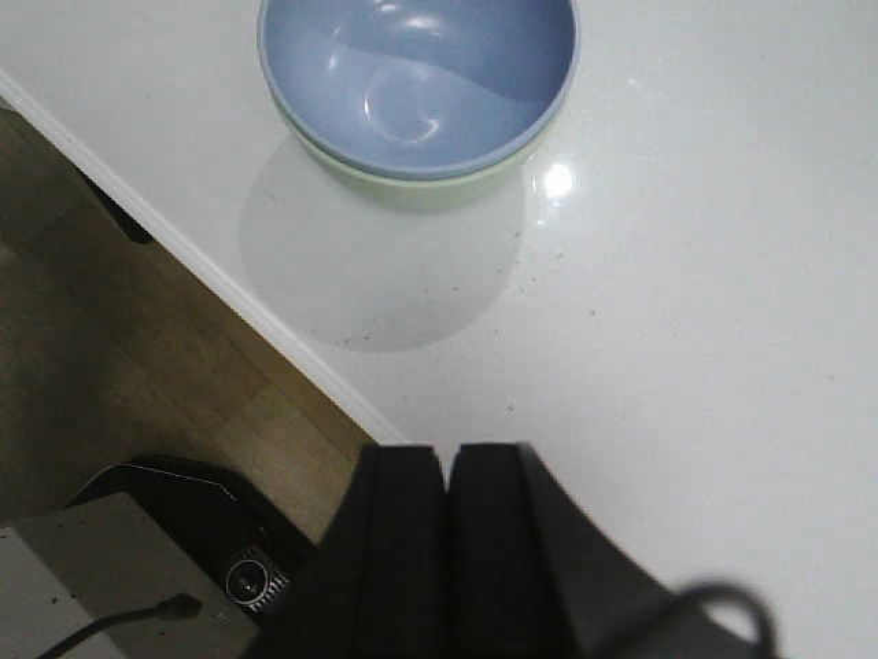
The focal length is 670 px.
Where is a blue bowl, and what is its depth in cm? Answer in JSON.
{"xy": [413, 89], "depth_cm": 34.2}
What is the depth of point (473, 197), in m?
0.301
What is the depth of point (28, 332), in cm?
117.2
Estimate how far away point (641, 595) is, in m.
0.074
